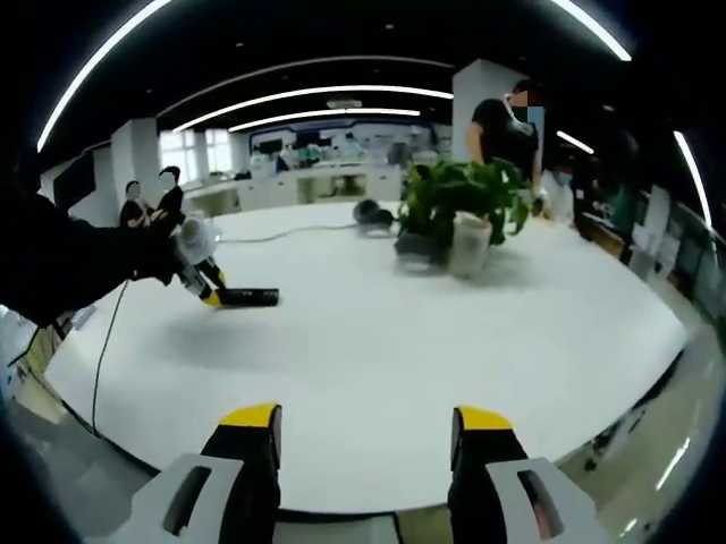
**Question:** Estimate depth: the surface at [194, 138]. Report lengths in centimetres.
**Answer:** About 313.7 cm.

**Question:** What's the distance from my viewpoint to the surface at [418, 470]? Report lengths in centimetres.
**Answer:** About 19.4 cm.

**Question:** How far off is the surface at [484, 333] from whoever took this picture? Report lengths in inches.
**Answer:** About 14.3 in.

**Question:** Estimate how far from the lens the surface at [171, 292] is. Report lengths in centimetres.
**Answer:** About 47.7 cm.

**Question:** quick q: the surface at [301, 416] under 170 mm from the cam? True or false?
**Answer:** False.

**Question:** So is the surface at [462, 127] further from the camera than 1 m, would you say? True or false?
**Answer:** True.

